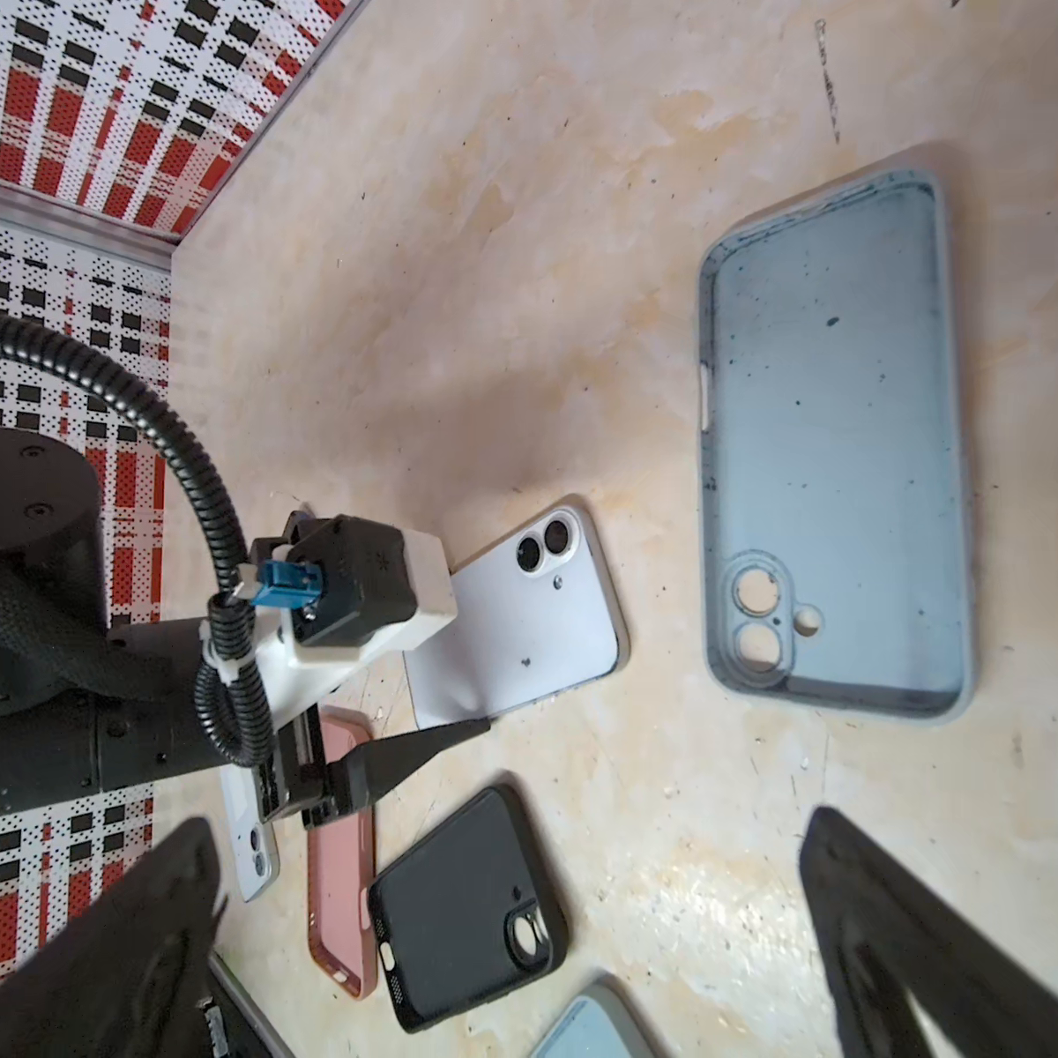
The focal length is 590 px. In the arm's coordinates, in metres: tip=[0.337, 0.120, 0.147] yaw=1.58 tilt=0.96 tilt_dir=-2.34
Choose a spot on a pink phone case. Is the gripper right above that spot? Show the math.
Pink phone case: pixel (341, 843)
Going straight down, the gripper lands at: (803, 730)
Offset right in the picture: about -0.297 m
Offset up in the picture: about -0.105 m
Picture right, in the arm's axes = (cos(yaw), sin(yaw)) = (cos(1.58), sin(1.58)) = (-0.009, 1.000)
Picture up, in the arm's axes = (-sin(yaw), cos(yaw)) = (-1.000, -0.009)
Move = offset right * picture right + offset up * picture up = -0.297 * (-0.009, 1.000) + (-0.105) * (-1.000, -0.009) = (0.108, -0.296) m
Target = tip + move = (0.337, 0.120) + (0.108, -0.296) = (0.445, -0.176) m
Length of the move = sqrt(0.108^2 + (-0.296)^2) = 0.315 m
Lined up (within 0.02 m)? 0.315 >= 0.02, so no
